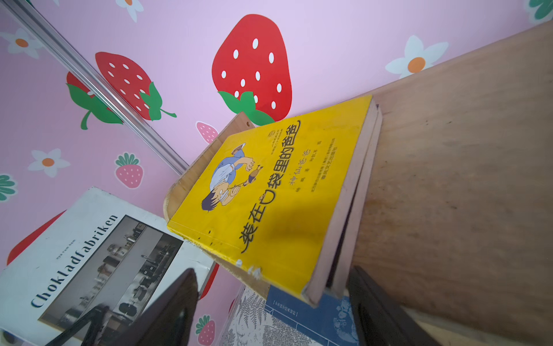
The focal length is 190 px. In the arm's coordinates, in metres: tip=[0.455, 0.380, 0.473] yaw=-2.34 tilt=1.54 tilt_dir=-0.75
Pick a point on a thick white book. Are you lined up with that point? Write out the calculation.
Thick white book: at (108, 256)
Spot straight below the gripper: (274, 283)
Gap right in the image ≈ -0.298 m
Gap up in the image ≈ 0.142 m
Image right, in the arm's axes = (cos(yaw), sin(yaw)) = (cos(-2.34), sin(-2.34)) = (-0.696, -0.718)
Image up, in the arm's axes = (-sin(yaw), cos(yaw)) = (0.718, -0.696)
Move = gap right × image right + gap up × image up = -0.298 × (-0.696, -0.718) + 0.142 × (0.718, -0.696) = (0.309, 0.115) m
Goal = tip + move = (0.455, 0.380) + (0.309, 0.115) = (0.764, 0.495) m
Length of the move = √(0.309² + 0.115²) = 0.330 m
Lined up (within 0.02 m)? 0.330 ≥ 0.02, so no
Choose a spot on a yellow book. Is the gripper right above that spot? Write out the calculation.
Yellow book: at (263, 209)
Spot straight below the gripper: (274, 283)
Gap right in the image ≈ -0.006 m
Gap up in the image ≈ 0.050 m
Image right, in the arm's axes = (cos(yaw), sin(yaw)) = (cos(-2.34), sin(-2.34)) = (-0.696, -0.718)
Image up, in the arm's axes = (-sin(yaw), cos(yaw)) = (0.718, -0.696)
Move = gap right × image right + gap up × image up = -0.006 × (-0.696, -0.718) + 0.050 × (0.718, -0.696) = (0.040, -0.030) m
Goal = tip + move = (0.455, 0.380) + (0.040, -0.030) = (0.495, 0.350) m
Length of the move = √(0.040² + (-0.030)²) = 0.050 m
Lined up (within 0.02 m)? 0.050 ≥ 0.02, so no
